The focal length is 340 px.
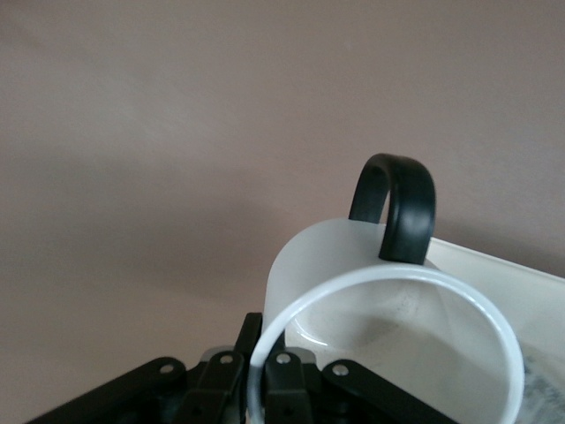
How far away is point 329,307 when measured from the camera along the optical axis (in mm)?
188

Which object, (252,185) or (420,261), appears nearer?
(420,261)

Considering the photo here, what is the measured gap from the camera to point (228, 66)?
358mm

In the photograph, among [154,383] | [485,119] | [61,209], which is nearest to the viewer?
[154,383]

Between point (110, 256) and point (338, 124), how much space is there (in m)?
0.295

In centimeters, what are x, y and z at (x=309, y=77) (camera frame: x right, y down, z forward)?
(2.5, -14.4, 35.4)

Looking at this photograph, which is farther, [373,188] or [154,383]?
[373,188]

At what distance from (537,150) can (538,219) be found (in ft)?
0.235

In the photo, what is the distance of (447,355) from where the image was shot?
6.01 inches

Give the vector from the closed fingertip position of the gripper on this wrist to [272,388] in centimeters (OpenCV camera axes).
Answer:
(0.6, -1.1, -6.4)

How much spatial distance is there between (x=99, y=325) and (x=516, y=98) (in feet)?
1.709

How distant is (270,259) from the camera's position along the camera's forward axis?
14.95 inches

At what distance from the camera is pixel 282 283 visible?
0.433ft

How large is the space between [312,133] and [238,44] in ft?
0.393

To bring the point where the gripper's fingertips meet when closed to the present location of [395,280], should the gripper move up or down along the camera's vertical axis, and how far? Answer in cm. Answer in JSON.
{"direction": "up", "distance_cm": 2.8}

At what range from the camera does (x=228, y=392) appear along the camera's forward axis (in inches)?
3.70

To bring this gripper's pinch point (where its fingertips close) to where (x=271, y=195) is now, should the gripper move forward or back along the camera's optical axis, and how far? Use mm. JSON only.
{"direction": "forward", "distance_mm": 207}

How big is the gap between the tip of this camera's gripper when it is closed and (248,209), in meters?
0.223

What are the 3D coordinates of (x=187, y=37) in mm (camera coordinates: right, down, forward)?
(-103, -187, 357)

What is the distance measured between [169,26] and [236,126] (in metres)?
0.125

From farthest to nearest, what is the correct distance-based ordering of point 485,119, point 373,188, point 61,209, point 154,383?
point 61,209 > point 485,119 > point 373,188 > point 154,383

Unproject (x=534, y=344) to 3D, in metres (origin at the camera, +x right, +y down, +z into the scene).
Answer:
(0.270, 0.139, 0.368)

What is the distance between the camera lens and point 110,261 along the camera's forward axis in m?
0.392

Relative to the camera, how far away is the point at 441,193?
36.0 cm

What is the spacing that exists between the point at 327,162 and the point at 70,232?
30.3 centimetres

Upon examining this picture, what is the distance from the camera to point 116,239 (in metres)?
0.388

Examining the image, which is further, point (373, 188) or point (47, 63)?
point (47, 63)
